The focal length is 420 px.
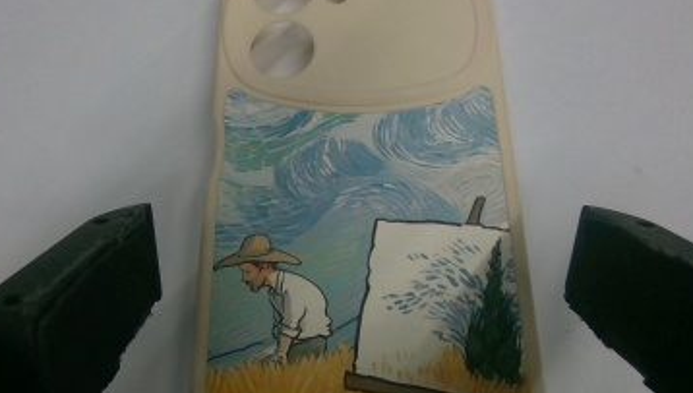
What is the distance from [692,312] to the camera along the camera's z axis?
0.067 m

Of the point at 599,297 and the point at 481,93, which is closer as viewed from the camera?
the point at 599,297

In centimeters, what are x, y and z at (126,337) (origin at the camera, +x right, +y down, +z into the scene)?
(-4.0, 2.6, 7.4)

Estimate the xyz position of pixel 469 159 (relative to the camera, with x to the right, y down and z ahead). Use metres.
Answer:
(0.033, -0.010, 0.115)

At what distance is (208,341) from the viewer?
0.100 metres

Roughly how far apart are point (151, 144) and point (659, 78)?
0.526 feet

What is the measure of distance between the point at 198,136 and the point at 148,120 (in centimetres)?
1.7

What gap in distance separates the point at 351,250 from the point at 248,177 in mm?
34

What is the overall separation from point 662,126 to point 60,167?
184 millimetres

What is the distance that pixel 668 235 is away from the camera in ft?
0.249

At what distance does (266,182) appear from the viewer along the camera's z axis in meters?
0.112

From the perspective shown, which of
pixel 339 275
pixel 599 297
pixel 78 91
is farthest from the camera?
pixel 78 91

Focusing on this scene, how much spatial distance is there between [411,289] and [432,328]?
0.033ft

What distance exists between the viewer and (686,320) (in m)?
0.068

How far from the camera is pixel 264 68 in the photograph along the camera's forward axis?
0.127m

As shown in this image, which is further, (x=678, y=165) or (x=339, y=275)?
(x=678, y=165)

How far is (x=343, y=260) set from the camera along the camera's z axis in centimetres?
10.6

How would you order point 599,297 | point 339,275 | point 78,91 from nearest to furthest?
point 599,297
point 339,275
point 78,91

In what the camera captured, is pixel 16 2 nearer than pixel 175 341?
No

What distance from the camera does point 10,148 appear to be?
4.81 inches

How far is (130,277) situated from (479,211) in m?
0.083

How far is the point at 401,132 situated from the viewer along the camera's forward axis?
116mm

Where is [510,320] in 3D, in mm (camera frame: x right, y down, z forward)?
(39, 29, 102)
